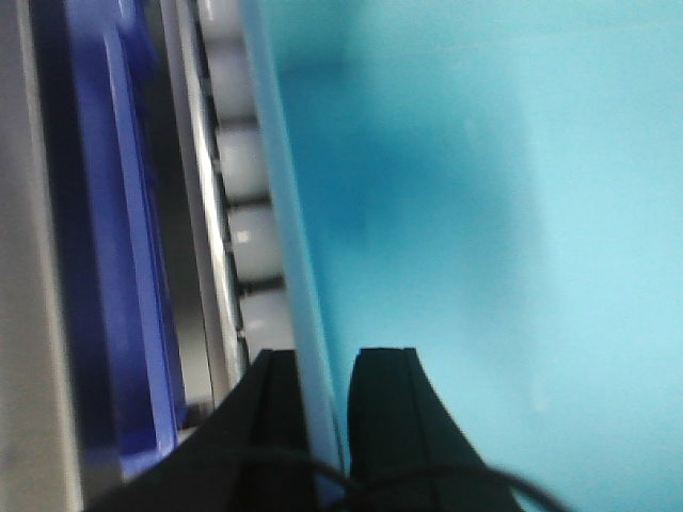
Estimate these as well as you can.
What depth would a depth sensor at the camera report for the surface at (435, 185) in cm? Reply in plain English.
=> Roughly 20.4 cm from the viewpoint.
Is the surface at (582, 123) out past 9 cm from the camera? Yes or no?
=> yes
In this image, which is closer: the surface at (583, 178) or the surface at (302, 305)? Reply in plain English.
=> That would be the surface at (302, 305).
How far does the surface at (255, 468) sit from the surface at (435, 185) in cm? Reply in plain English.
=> Estimated: 15.0 cm.
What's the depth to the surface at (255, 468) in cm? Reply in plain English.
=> Depth: 7.3 cm.
